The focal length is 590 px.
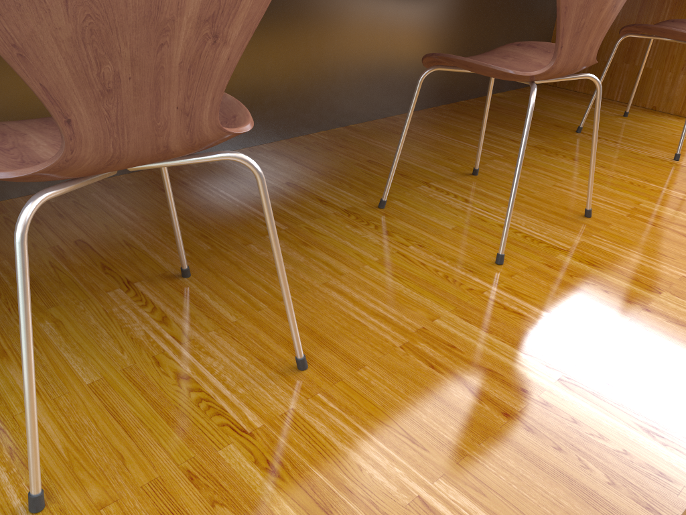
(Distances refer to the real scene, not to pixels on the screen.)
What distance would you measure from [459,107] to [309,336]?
67.0 inches

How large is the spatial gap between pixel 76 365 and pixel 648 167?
5.87ft

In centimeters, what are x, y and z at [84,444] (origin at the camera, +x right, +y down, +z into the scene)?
(-35, 25, 80)

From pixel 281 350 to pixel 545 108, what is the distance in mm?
1973

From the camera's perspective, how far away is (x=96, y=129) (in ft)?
2.01

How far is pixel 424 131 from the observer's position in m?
2.14

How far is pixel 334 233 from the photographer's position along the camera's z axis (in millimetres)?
1386

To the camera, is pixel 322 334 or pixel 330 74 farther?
pixel 330 74

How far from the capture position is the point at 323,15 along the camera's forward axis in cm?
187

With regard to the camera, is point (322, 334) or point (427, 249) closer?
point (322, 334)

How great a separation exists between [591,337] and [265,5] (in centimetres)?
80

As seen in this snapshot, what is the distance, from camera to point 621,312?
1.16 m

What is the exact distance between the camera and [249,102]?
181cm

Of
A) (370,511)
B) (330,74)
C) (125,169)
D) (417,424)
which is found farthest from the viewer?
(330,74)

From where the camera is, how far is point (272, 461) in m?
0.79

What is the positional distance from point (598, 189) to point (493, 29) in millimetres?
1093

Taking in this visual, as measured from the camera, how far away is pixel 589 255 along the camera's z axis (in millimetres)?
1369

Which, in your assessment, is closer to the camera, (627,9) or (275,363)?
(275,363)

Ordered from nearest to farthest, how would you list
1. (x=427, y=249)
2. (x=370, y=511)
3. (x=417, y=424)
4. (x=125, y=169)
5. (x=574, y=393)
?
(x=370, y=511) < (x=417, y=424) < (x=574, y=393) < (x=427, y=249) < (x=125, y=169)

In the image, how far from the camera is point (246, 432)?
2.73 feet

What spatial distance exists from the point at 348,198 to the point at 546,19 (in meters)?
1.79

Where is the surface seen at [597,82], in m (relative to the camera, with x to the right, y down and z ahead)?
(0.59, -0.40, 1.37)

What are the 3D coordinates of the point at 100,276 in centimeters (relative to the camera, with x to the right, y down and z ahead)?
(-47, 4, 116)
